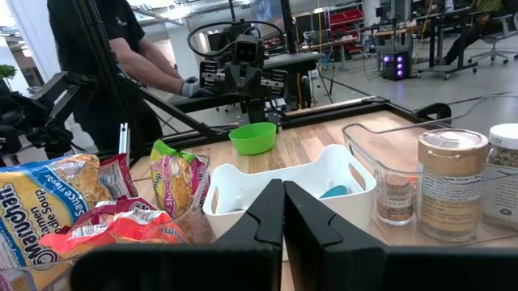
Prompt: Estimate the physical length of the golden seasoning bottle from the picture. Measure in meters.
Response: 0.125

